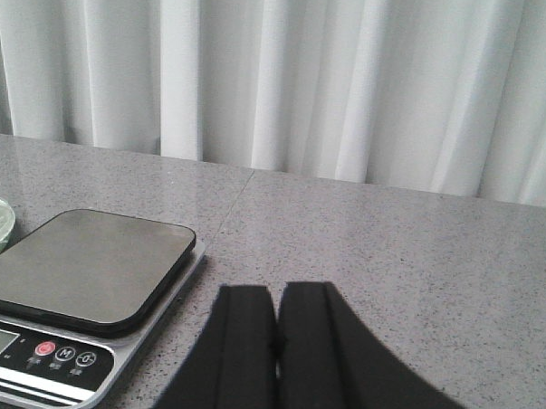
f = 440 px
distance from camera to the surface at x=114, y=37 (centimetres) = 66
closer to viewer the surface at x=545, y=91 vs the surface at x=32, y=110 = surface at x=545, y=91
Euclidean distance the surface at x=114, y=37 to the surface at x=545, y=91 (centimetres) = 61
